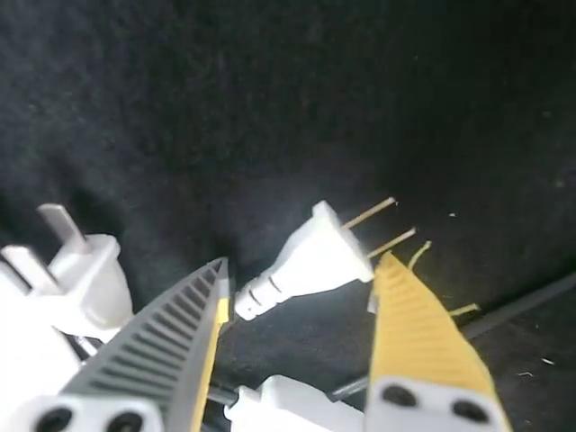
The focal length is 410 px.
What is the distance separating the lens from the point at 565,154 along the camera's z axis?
0.107 metres

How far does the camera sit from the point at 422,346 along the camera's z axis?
0.089 m

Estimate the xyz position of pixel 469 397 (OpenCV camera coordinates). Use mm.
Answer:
(35, 34, 76)

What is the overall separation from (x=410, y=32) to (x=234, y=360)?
0.362ft

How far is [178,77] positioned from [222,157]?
0.021 metres

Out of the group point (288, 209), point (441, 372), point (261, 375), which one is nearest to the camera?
point (441, 372)

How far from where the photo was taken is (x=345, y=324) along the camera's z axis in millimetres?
133

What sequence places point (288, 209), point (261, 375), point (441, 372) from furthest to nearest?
point (261, 375), point (288, 209), point (441, 372)

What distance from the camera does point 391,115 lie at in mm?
98

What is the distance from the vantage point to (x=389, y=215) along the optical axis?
0.113 metres

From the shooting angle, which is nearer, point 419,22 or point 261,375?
point 419,22

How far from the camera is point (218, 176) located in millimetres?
103

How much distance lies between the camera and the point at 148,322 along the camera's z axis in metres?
0.094

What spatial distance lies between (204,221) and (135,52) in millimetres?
44

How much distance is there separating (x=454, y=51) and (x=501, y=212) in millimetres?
49

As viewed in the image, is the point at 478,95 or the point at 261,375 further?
the point at 261,375

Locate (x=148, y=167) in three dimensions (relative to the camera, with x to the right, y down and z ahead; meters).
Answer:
(-0.032, -0.011, 0.101)

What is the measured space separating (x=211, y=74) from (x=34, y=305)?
73 millimetres

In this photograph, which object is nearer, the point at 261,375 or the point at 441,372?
the point at 441,372

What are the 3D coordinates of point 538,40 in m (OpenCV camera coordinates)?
(0.058, -0.038, 0.092)

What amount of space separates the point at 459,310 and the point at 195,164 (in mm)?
97

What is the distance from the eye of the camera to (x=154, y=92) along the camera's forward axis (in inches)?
3.60

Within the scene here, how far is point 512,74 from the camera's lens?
0.312ft
